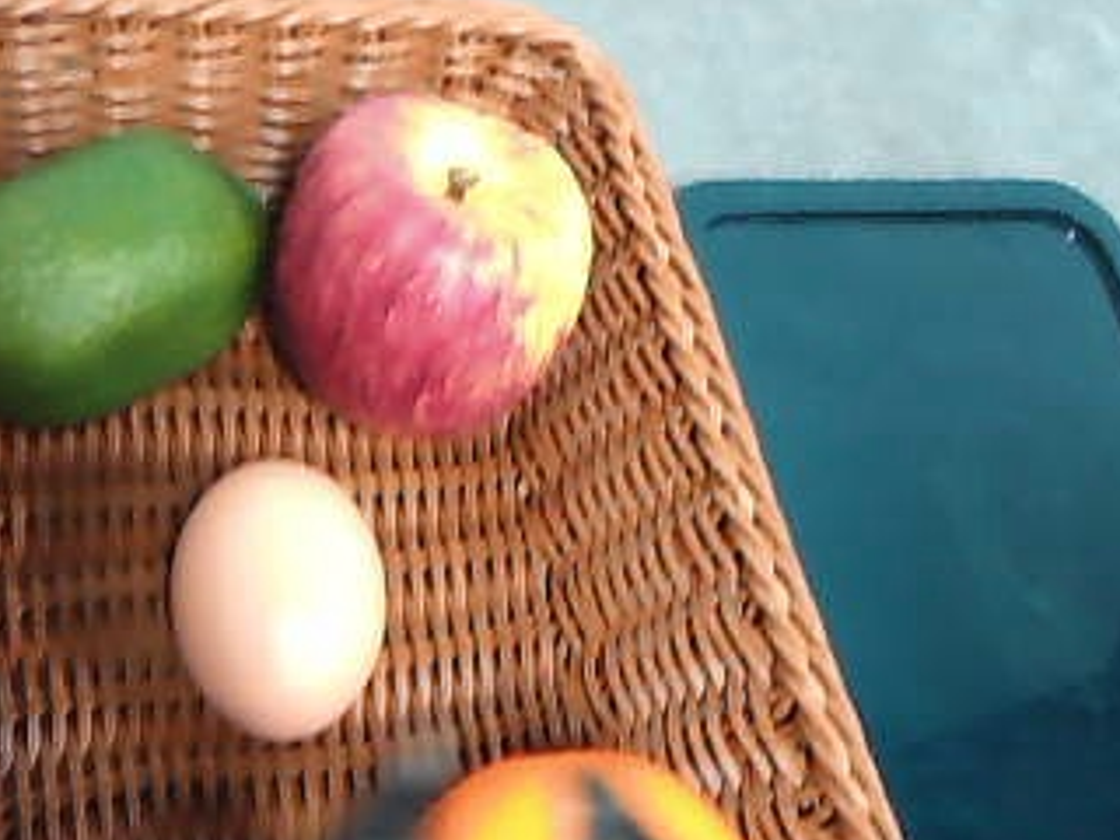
I'm about to grab the egg. How wide is it?
[A] 42 millimeters
[B] 21 millimeters
[A] 42 millimeters
Between the egg seen at x=278, y=565 and the green fruit seen at x=92, y=278, what's the distance?
[A] 30 millimeters
[B] 107 millimeters
[C] 45 millimeters
[D] 70 millimeters
[D] 70 millimeters
Estimate the red apple seen at x=435, y=257's real width, not how big it looks in the image.
[A] 67 millimeters
[B] 39 millimeters
[A] 67 millimeters
